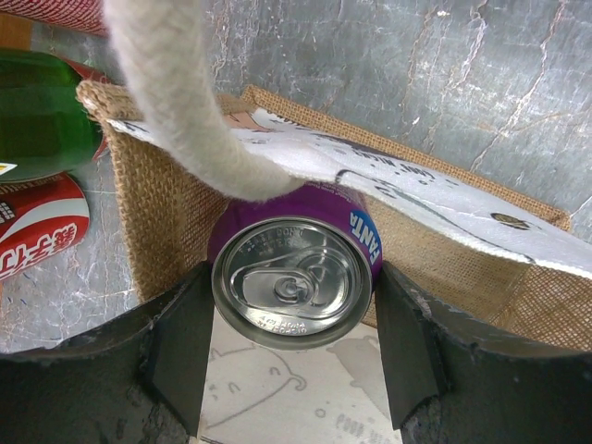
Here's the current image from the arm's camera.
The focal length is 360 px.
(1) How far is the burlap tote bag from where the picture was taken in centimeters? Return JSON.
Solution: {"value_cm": 12.3}
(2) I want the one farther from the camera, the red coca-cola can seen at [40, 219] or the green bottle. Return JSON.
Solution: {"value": "red coca-cola can"}
